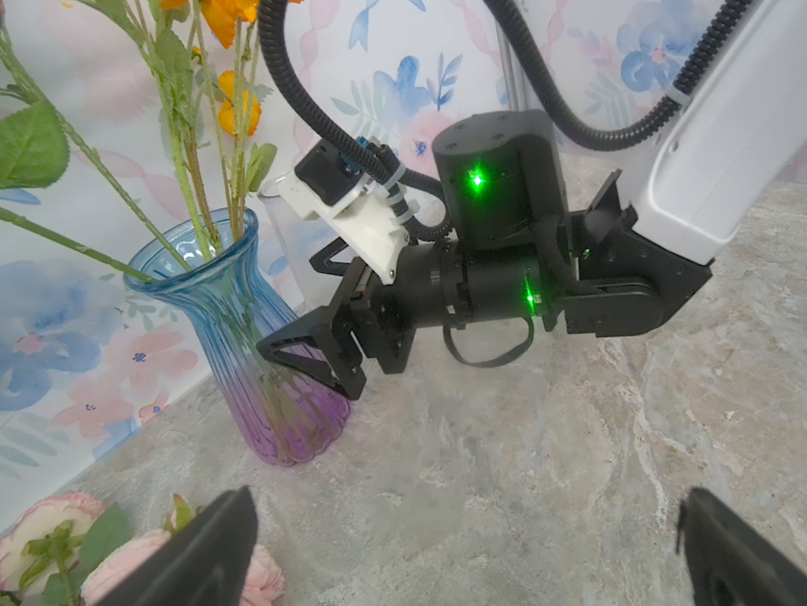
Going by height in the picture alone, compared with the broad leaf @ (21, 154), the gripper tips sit lower.
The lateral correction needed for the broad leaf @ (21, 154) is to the left.
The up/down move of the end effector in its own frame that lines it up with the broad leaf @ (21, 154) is 2.9 centimeters up.
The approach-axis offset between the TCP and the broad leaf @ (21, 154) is 17.5 centimeters.
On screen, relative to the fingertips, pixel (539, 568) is lower.
